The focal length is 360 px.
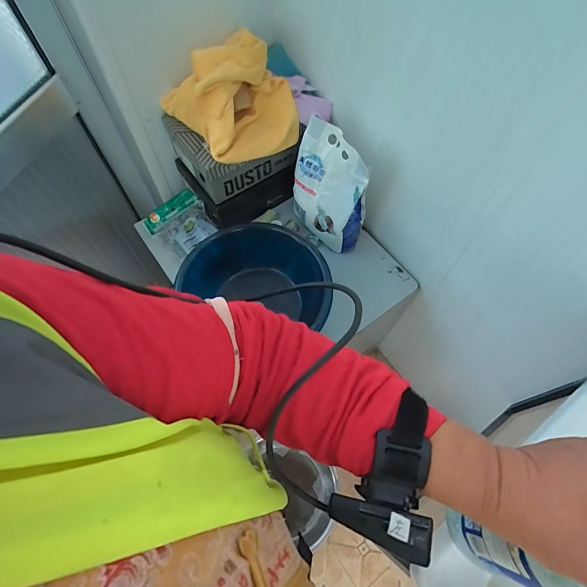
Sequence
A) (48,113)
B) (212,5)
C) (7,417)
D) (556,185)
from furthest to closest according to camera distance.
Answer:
(48,113) > (212,5) > (556,185) > (7,417)

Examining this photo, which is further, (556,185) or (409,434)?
(556,185)

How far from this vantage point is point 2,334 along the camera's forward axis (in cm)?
12.8

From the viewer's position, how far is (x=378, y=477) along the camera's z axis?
24.4 centimetres

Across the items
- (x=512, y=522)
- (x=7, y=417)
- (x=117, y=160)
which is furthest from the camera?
(x=117, y=160)

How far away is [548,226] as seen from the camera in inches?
21.67

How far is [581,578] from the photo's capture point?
0.643 feet

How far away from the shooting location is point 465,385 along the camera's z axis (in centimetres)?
96.9

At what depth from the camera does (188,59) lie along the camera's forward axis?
734 mm

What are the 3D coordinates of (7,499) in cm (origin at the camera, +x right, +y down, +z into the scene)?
(-8.9, 6.4, 11.0)

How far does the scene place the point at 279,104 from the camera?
0.834m

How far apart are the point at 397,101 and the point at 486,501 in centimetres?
72.3

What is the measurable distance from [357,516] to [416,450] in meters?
0.066

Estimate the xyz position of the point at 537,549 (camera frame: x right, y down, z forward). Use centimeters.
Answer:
(13.9, 14.7, 20.3)

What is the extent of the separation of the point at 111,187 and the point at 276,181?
0.425 meters

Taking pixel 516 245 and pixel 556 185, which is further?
pixel 516 245

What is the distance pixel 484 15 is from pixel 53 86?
737 mm

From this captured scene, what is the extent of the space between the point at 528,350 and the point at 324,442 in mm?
678

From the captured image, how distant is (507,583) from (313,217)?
2.439 ft

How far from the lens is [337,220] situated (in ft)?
2.797

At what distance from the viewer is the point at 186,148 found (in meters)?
0.879

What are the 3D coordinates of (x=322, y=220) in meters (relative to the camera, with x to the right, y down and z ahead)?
(0.073, -0.182, 0.884)

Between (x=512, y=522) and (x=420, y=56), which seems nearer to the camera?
(x=512, y=522)
